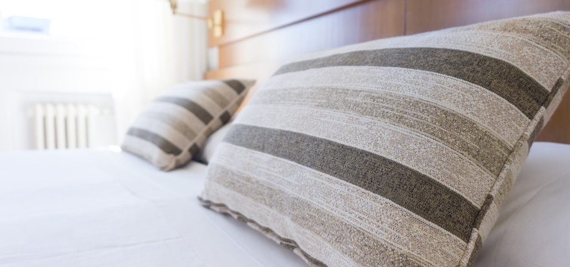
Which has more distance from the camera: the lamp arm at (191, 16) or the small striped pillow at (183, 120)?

the lamp arm

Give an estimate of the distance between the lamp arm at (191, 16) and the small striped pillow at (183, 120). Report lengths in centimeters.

93cm

